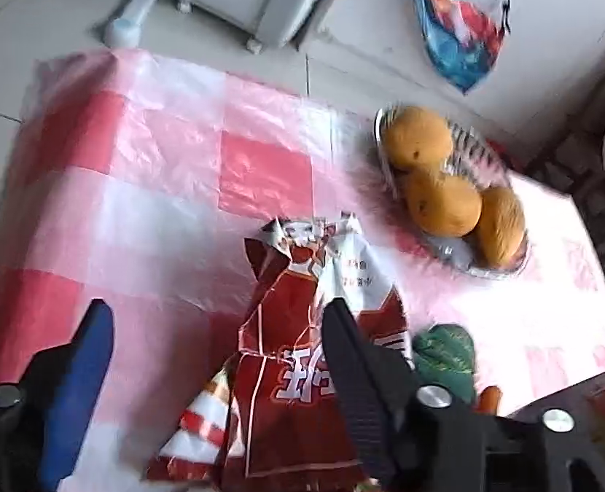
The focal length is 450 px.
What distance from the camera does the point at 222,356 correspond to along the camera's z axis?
182 mm

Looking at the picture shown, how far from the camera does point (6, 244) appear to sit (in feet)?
0.528

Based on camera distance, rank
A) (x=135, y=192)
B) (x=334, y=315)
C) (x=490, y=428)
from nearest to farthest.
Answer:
(x=490, y=428)
(x=334, y=315)
(x=135, y=192)

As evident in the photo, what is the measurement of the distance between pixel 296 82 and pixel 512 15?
652 mm

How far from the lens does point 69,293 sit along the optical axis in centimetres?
15.9

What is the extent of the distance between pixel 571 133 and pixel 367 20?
0.795 meters

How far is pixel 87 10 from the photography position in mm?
900

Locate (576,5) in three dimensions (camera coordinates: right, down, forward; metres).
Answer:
(0.837, -0.638, 0.986)

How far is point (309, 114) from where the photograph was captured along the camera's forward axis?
293mm

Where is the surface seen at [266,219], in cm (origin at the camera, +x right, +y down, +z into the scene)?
(-1.8, -1.4, 23.0)

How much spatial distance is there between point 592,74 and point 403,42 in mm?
690

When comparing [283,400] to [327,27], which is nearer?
[283,400]

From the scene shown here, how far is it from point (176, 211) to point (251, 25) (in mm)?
975

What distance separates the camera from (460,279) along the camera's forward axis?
285mm

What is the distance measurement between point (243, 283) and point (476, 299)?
165mm

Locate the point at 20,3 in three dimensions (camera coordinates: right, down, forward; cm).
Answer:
(-66.0, -58.2, 80.8)

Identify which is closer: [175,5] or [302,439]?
[302,439]

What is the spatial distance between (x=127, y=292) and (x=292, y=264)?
6.8 cm

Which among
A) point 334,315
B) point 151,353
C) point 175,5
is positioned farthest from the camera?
point 175,5

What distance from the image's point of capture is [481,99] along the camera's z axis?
1.268 m

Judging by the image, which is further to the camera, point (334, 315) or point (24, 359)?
point (24, 359)

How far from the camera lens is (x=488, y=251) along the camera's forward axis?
30.1cm

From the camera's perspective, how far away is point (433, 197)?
0.868 ft
